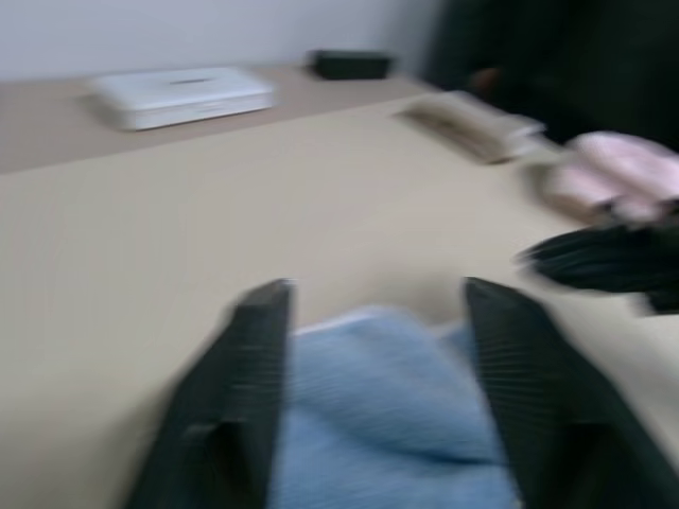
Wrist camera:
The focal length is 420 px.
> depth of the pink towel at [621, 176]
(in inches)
roughly 19 inches
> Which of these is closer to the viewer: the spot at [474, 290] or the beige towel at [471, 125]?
the spot at [474, 290]
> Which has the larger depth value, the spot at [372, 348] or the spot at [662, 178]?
the spot at [662, 178]
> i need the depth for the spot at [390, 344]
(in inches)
roughly 9 inches
